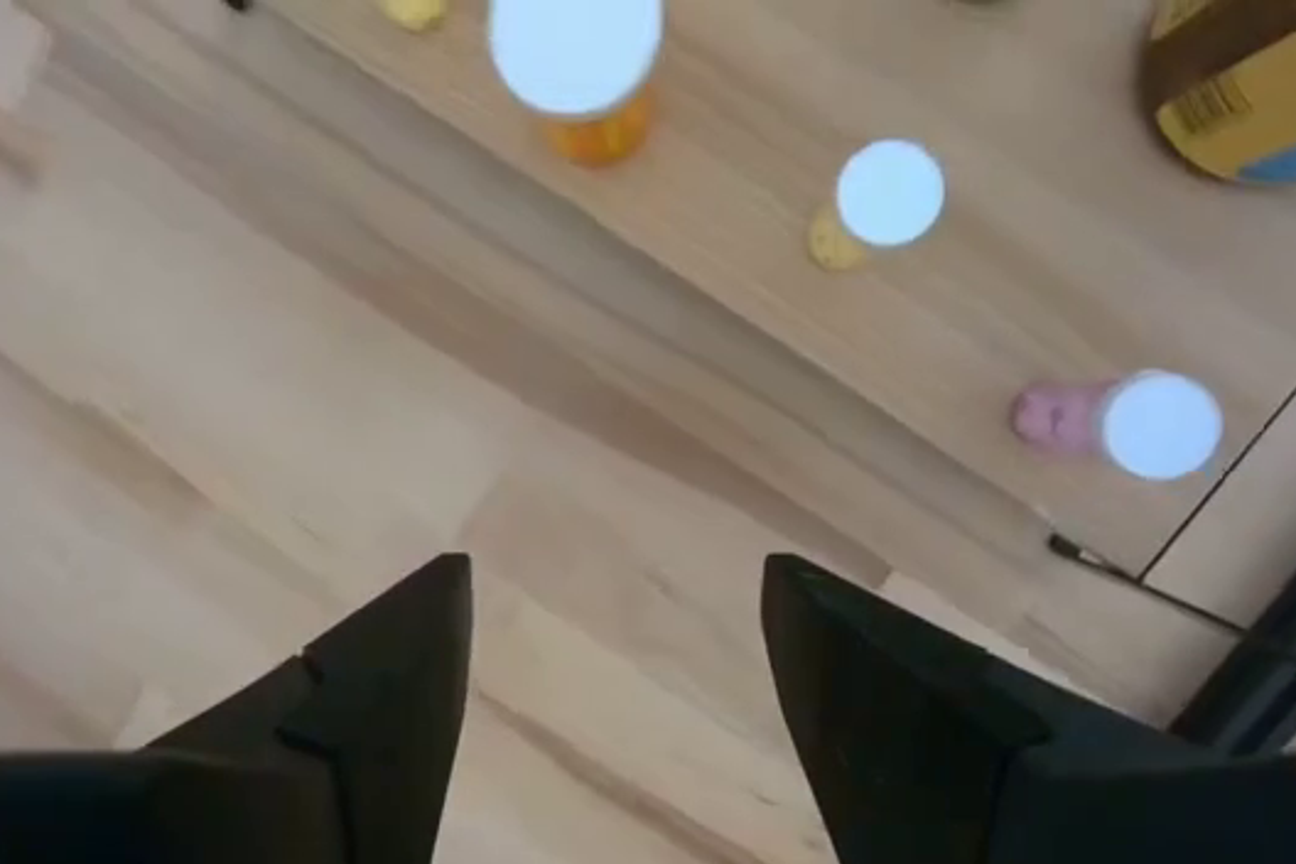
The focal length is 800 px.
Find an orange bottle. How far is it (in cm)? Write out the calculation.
Location: (580, 62)
Edges: (504, 83), (646, 83)
Span in pixels = 646 - 504 = 142 px
Real span ≈ 3.8 cm
Distance from the camera = focal length × real span / span in pixels = 800 × 3.8 / 142 = 21.4 cm
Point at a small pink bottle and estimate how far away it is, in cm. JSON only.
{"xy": [1125, 420], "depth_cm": 20.0}
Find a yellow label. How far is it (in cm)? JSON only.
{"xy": [1245, 96], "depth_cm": 20.6}
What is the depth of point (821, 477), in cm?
31.2
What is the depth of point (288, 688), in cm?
6.7
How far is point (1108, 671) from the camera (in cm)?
30.3
